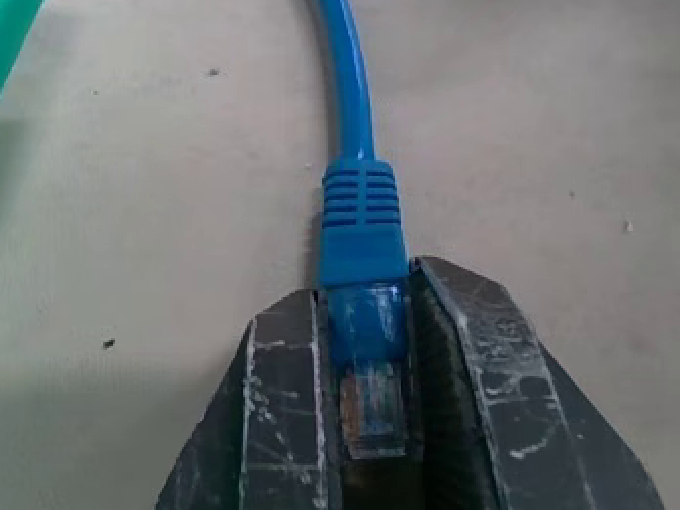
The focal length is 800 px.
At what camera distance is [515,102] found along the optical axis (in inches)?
4.84

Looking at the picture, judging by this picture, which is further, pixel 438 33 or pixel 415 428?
pixel 438 33

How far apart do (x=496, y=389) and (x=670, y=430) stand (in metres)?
0.037

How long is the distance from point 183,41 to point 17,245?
0.153 feet

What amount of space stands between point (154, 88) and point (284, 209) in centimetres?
3.4

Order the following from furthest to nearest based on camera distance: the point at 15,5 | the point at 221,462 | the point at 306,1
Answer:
the point at 306,1
the point at 15,5
the point at 221,462

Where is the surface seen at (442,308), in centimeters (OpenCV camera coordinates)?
(1.0, 0.6, 8.3)

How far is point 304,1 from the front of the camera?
5.52 inches

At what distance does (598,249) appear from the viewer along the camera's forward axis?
0.109 m

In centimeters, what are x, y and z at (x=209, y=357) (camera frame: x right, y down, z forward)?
(-1.7, 1.3, 10.3)

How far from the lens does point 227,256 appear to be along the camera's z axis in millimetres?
112

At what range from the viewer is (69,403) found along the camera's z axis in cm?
10.0

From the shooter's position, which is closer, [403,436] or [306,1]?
[403,436]

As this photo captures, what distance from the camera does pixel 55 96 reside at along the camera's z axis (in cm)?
13.2

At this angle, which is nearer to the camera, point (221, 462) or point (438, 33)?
point (221, 462)

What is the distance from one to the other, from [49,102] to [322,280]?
0.066 meters

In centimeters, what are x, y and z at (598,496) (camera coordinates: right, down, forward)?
(2.0, 1.9, 6.3)

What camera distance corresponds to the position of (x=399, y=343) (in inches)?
3.58

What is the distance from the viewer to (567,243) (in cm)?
11.0

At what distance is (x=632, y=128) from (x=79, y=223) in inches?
3.25

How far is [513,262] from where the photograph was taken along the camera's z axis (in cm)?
10.9

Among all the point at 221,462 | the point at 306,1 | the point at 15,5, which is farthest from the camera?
the point at 306,1

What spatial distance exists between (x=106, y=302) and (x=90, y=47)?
53mm
